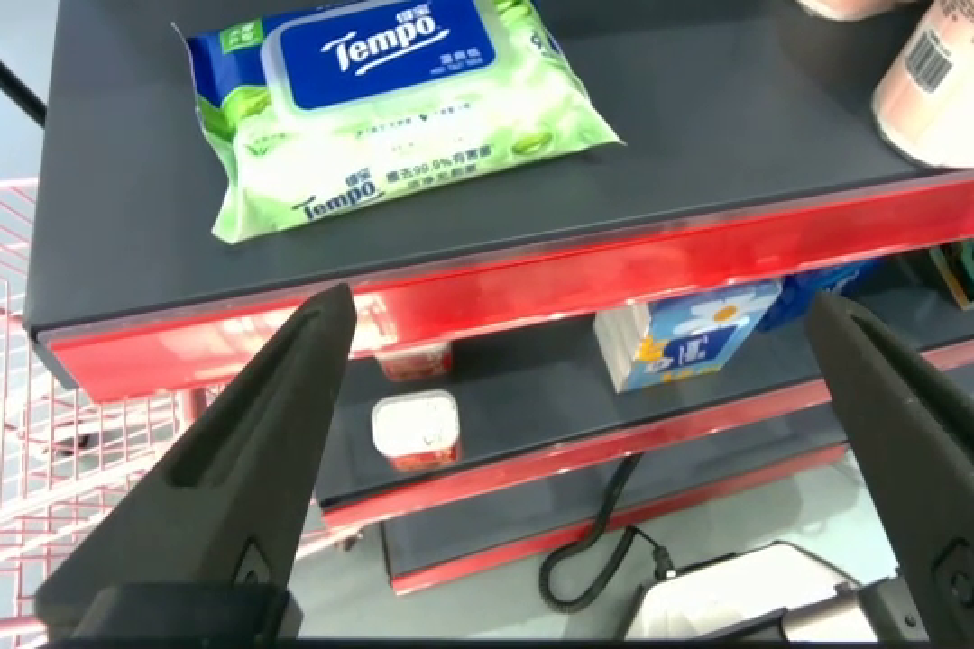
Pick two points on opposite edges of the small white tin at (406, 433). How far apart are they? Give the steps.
Actual size ≈ 8.8 cm
Endpoints: (371, 439), (459, 426)
Size in pixels = √((459 − 371)² + (439 − 426)²) = 89 px
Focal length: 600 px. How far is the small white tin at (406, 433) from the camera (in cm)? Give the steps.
Depth = focal length × actual size / size in pixels = 600 × 8.8 / 89 = 59.3 cm
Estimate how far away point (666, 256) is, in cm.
32.0
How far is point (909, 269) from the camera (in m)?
0.829
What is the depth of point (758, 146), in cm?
34.2
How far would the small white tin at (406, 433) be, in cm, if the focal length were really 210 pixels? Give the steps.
Depth = focal length × actual size / size in pixels = 210 × 8.8 / 89 = 20.8 cm
